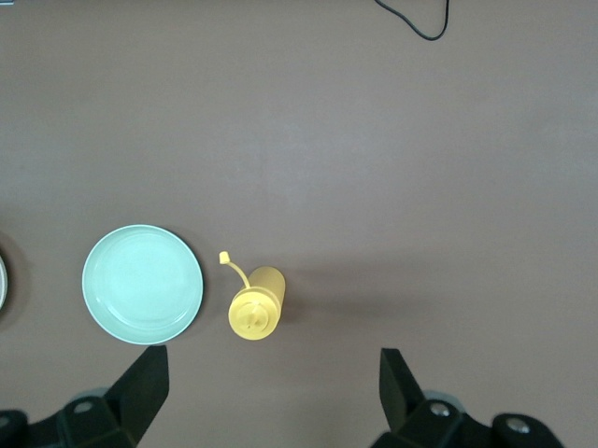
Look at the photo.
the spot at pixel (x=177, y=43) depth (from camera) - 22.8 in.
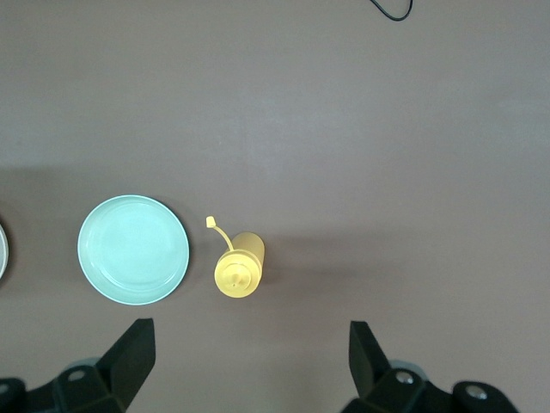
the spot at pixel (x=117, y=179) depth (from camera) - 23.6 in.
